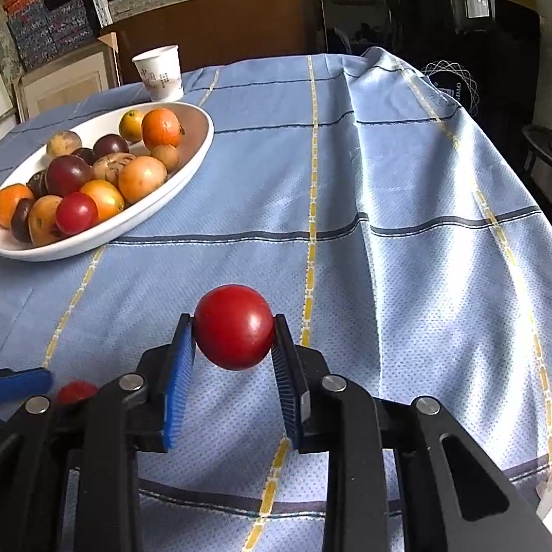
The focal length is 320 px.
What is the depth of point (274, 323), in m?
0.116
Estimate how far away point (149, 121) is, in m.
0.284
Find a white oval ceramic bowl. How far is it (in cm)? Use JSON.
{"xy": [104, 124], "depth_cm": 36.8}
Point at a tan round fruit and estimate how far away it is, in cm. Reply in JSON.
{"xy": [142, 177], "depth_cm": 22.6}
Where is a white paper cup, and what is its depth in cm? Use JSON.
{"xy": [159, 66], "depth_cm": 40.7}
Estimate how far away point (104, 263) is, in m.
0.225
